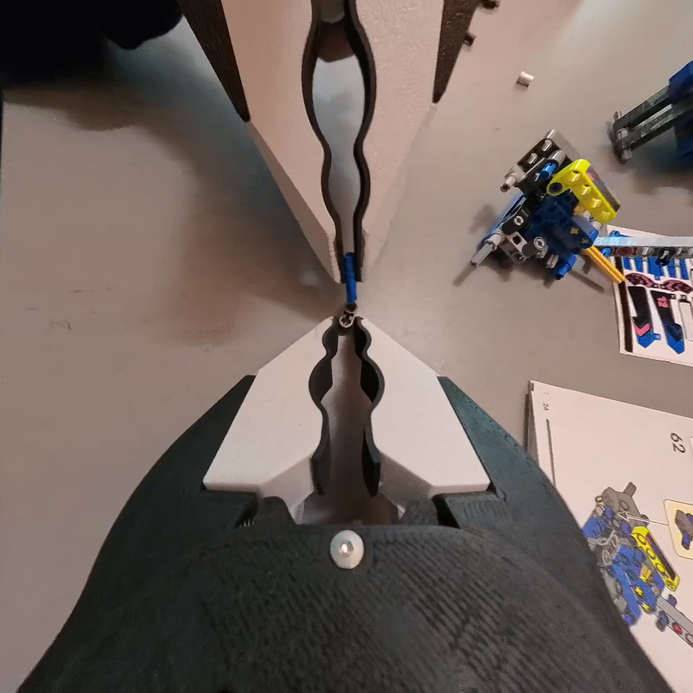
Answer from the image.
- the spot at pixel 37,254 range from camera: 0.156 metres
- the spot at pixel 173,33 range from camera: 0.207 metres
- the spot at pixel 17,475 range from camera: 0.127 metres
